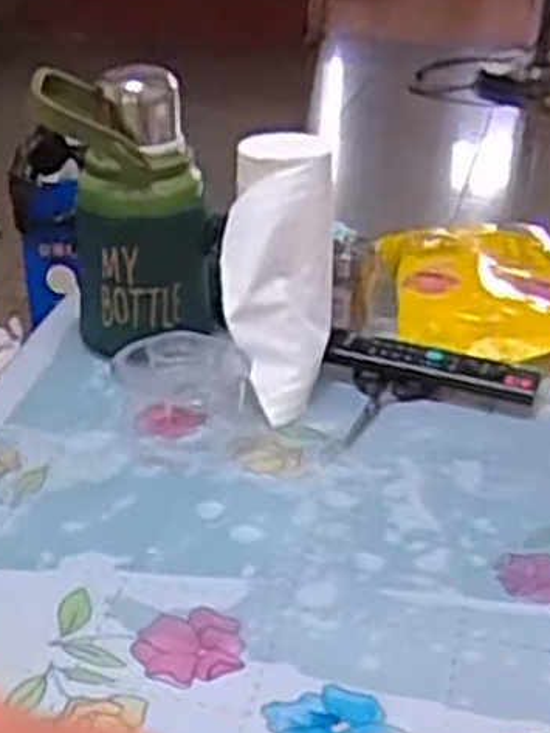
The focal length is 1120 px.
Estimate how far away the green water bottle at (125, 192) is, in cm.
86.7
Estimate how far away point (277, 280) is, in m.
0.78
